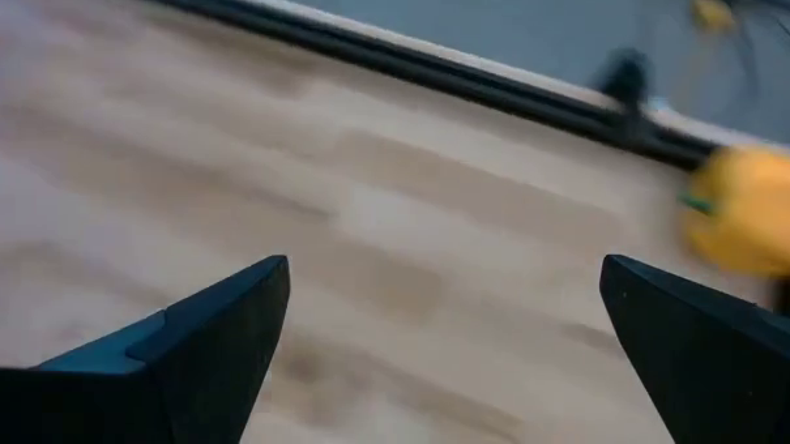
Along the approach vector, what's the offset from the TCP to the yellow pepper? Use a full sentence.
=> Along the gripper's pointing direction, the yellow pepper lies ahead of the fingertips by 15.8 cm.
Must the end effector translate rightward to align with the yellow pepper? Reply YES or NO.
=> YES
